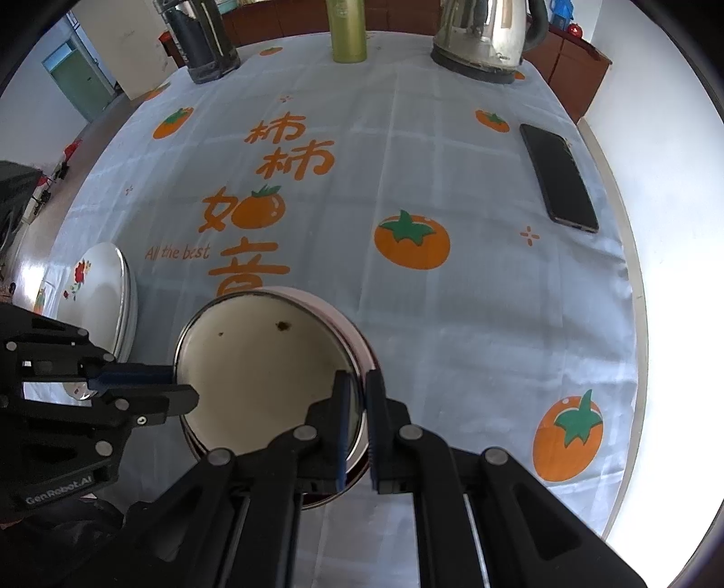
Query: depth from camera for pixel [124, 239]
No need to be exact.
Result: 26 centimeters
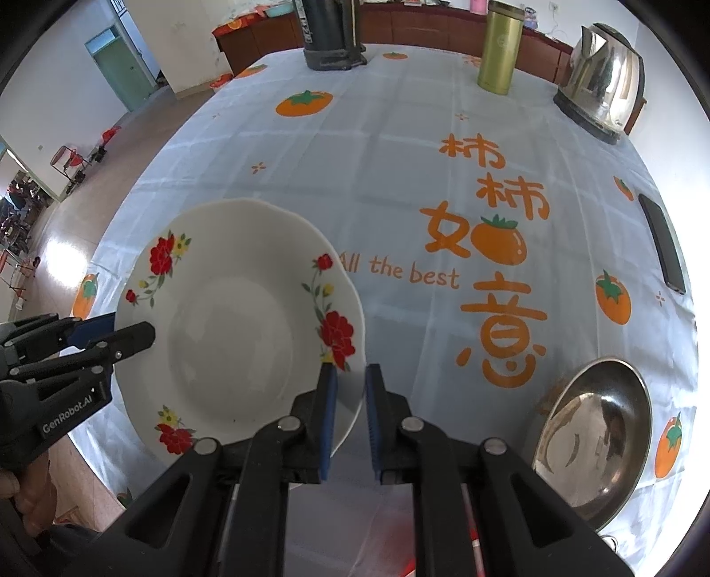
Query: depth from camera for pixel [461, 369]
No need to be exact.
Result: 18 centimeters
